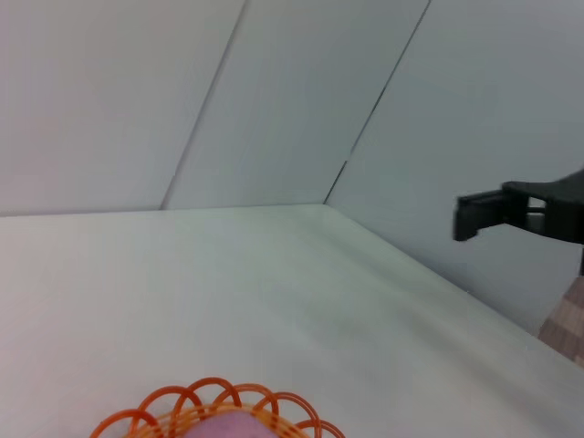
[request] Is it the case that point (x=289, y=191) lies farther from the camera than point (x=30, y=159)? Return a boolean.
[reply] True
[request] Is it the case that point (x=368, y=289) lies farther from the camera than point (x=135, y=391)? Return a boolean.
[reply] True
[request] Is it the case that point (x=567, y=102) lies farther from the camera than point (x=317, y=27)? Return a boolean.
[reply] True
